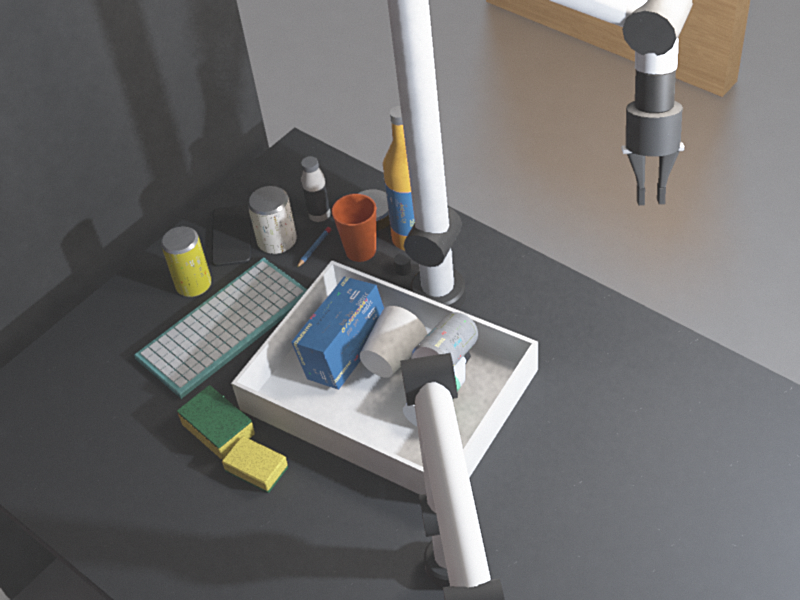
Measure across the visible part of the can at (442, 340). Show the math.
True size ≈ 6.3 cm
Edge pixels: (432, 330), (461, 357)
Apparent size = √((461 − 432)² + (357 − 330)²) = 40 px
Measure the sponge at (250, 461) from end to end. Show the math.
True size ≈ 9.1 cm
Edge pixels: (230, 451), (280, 477)
Apparent size = √((280 − 230)² + (477 − 451)²) = 56 px
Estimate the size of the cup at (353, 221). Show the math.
True size ≈ 12.0 cm
Edge pixels: (353, 194), (353, 260)
Apparent size = 260 − 194 = 66 px
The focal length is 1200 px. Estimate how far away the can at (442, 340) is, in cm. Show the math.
Depth = focal length × true size / apparent size = 1200 × 6.3 / 40 = 189.0 cm
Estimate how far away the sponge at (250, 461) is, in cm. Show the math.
Depth = focal length × true size / apparent size = 1200 × 9.1 / 56 = 195.0 cm
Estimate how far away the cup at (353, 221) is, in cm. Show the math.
Depth = focal length × true size / apparent size = 1200 × 12.0 / 66 = 218.2 cm
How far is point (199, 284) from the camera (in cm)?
215.9
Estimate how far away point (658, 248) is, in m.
3.120
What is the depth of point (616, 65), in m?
3.613
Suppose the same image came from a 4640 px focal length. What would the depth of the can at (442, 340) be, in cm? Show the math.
Depth = focal length × true size / apparent size = 4640 × 6.3 / 40 = 730.8 cm
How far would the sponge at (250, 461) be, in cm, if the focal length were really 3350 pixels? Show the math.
Depth = focal length × true size / apparent size = 3350 × 9.1 / 56 = 544.4 cm
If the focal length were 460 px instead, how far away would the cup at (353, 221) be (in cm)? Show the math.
Depth = focal length × true size / apparent size = 460 × 12.0 / 66 = 83.6 cm
